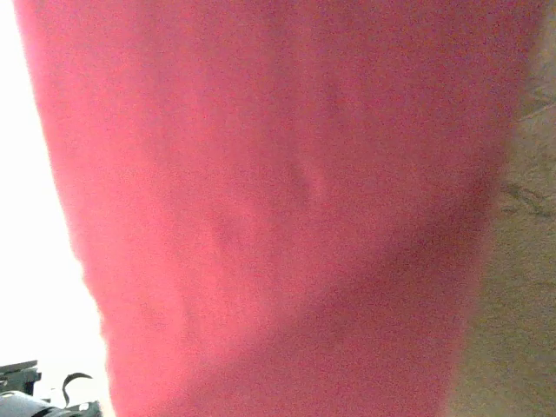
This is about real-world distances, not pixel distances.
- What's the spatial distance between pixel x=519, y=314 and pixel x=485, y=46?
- approx. 6.5 centimetres
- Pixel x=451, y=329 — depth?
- approx. 10.0 centimetres
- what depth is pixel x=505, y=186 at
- approx. 8.1 centimetres
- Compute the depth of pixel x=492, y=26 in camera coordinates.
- approx. 7.9 centimetres
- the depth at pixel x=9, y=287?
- approx. 72.3 centimetres
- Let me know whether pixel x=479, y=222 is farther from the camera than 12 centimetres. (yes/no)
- no
